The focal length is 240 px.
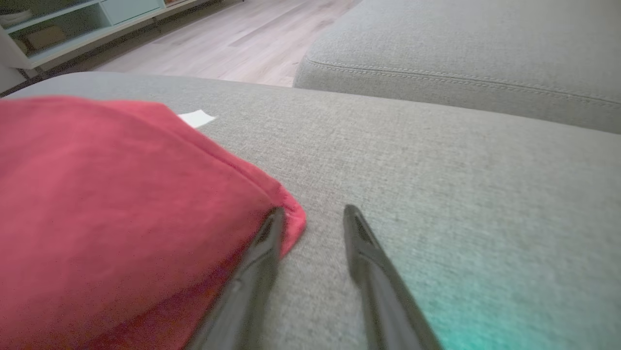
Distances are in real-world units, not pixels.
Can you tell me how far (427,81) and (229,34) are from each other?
5.962ft

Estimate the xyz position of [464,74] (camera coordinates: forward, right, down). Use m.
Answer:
(0.269, 0.177, -0.137)

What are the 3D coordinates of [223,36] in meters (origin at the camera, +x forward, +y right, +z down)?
(1.650, -0.612, -1.103)

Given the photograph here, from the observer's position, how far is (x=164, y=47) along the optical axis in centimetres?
165.2

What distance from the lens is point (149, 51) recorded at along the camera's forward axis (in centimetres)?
164.7

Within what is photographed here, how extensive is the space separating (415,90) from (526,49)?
0.124m

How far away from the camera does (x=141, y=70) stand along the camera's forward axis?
140.6 centimetres

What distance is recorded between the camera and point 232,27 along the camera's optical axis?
1.758 meters

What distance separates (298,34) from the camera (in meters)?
1.463

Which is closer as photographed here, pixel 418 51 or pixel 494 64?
pixel 494 64

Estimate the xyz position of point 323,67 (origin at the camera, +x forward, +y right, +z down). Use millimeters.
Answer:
(347, 19, -184)

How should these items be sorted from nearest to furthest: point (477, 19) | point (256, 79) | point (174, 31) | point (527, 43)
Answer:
1. point (527, 43)
2. point (477, 19)
3. point (256, 79)
4. point (174, 31)

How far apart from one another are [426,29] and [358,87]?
0.378ft

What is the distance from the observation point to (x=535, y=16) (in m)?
0.283

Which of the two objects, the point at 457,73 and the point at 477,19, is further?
the point at 477,19

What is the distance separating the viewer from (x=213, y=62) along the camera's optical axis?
1329 millimetres

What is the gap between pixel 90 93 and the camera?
0.258 m

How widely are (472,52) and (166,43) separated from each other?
2122 millimetres

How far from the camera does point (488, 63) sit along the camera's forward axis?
0.262 metres

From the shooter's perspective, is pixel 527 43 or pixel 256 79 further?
pixel 256 79

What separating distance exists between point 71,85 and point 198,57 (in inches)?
54.00

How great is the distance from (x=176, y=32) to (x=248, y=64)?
3.898 feet

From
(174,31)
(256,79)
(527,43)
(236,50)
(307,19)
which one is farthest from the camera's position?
(174,31)
